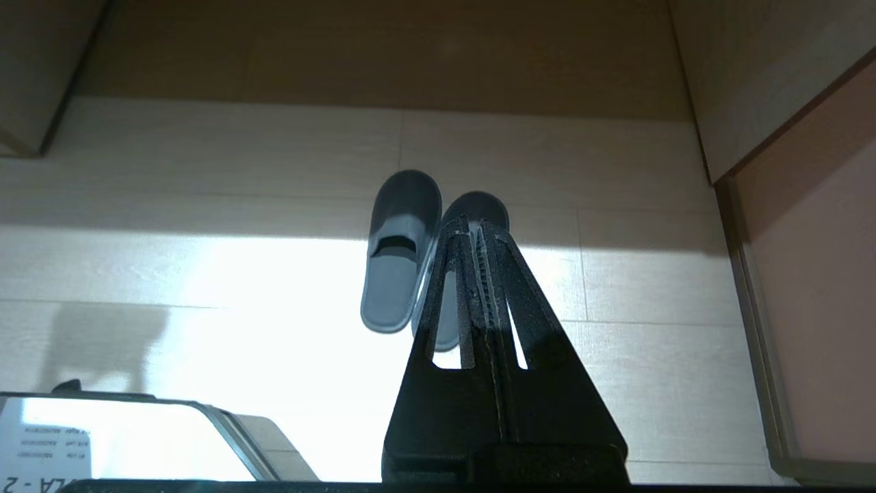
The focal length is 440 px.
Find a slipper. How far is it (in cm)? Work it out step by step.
Pixel: (406, 214)
Edge pixels: (389, 332), (412, 170)
Size in pixels = √((412 − 389)² + (332 − 170)²) = 164 px
Actual size ≈ 26.8 cm
Depth = focal length × actual size ÷ size in pixels = 440 × 26.8 ÷ 164 = 71.9 cm
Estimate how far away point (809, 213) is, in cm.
59.5
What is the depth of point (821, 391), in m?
0.57
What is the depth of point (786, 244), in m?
0.63
